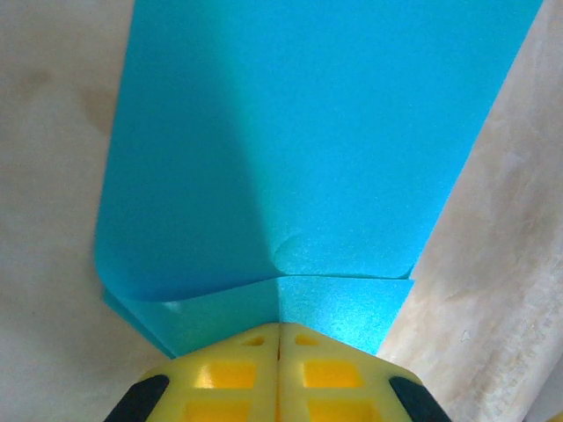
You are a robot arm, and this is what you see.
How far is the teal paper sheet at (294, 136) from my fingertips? Approximately 5.5 cm.
